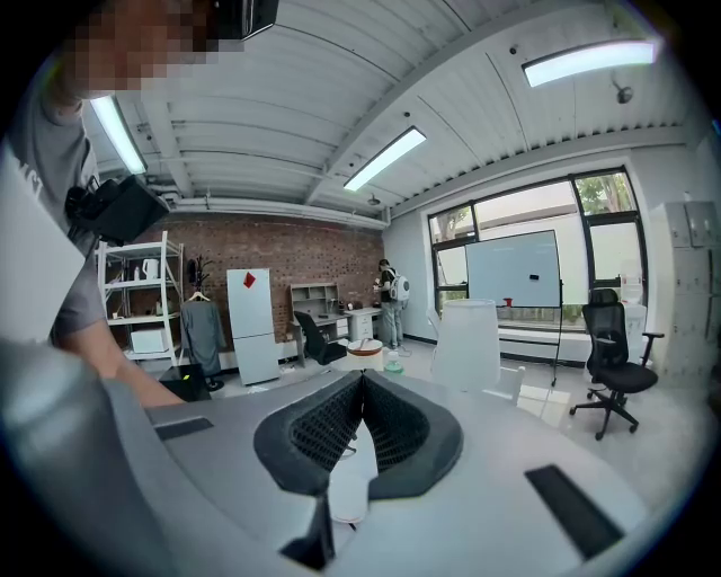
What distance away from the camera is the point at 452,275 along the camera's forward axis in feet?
10.151

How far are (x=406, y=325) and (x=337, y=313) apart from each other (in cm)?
153.9

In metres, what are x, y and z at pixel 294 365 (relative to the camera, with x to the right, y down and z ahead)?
(-1.102, 1.253, 2.488)

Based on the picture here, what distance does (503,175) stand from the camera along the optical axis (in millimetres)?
1812

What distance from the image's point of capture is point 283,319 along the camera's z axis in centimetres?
266.8

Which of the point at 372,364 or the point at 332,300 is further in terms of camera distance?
the point at 332,300

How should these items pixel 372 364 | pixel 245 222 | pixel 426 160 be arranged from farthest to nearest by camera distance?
pixel 245 222 → pixel 426 160 → pixel 372 364

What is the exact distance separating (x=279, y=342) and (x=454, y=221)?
12.479 feet

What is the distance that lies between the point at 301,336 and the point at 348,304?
3.947 ft

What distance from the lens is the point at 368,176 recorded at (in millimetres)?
1828

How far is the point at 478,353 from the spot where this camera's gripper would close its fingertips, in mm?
303

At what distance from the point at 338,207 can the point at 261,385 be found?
134.02 inches

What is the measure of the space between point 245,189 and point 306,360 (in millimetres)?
3019

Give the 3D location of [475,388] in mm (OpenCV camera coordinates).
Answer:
(229, 204, 279)

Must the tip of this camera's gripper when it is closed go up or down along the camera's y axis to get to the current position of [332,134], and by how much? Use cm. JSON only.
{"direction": "up", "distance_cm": 174.6}

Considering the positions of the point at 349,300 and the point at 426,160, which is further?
the point at 349,300

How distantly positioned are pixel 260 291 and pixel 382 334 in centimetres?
235.5

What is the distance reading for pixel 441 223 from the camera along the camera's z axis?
3.092 m

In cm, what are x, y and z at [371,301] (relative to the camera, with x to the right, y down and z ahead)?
(18.2, 30.6, 380.2)

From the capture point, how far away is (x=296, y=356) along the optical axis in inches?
107.59

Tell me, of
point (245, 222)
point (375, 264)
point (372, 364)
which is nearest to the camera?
point (372, 364)

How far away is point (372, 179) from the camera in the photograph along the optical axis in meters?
2.468

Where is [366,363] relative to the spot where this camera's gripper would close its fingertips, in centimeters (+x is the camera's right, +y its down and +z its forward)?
(1.9, 19.5, 42.3)

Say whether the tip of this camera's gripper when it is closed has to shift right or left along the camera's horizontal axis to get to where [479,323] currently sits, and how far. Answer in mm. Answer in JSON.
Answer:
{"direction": "right", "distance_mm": 233}

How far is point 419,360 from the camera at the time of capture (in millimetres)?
2525

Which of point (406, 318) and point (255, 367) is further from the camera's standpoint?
point (406, 318)

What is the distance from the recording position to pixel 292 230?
279.0 centimetres
